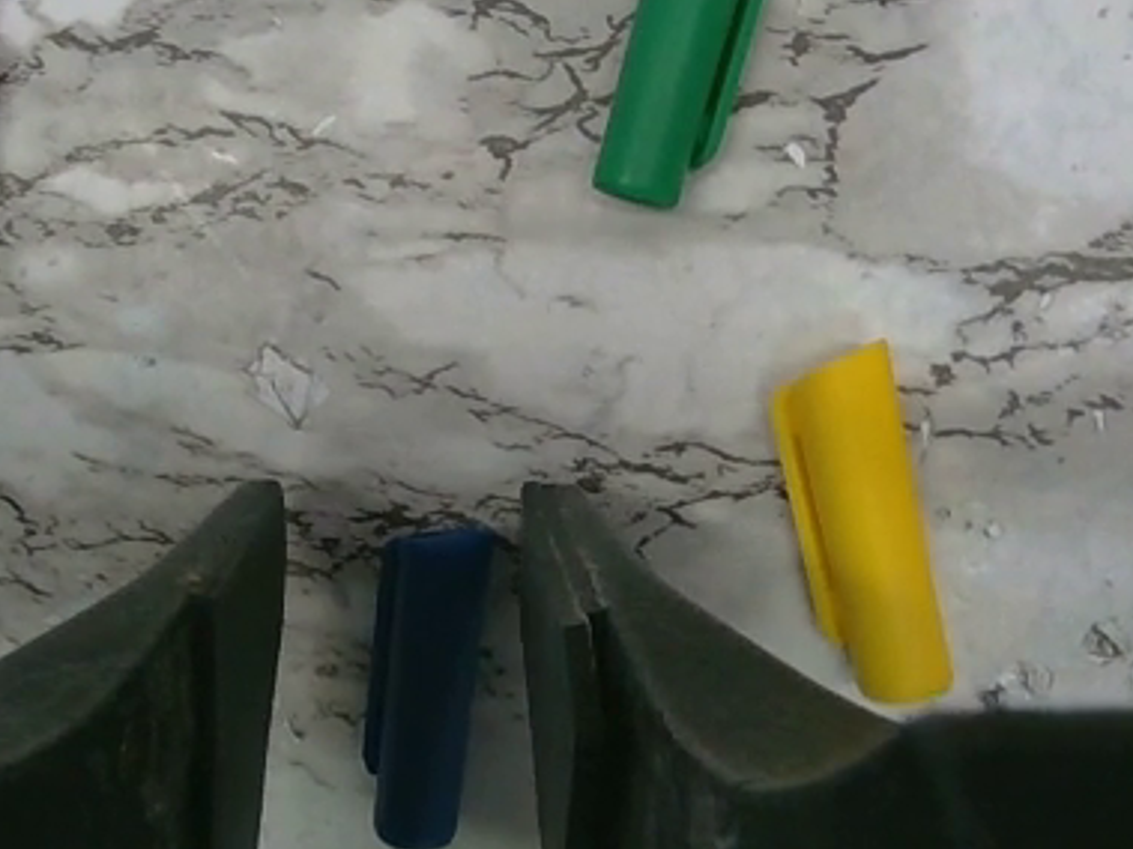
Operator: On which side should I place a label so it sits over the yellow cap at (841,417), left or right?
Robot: right
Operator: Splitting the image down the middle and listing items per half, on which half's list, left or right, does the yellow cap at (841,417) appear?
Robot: right
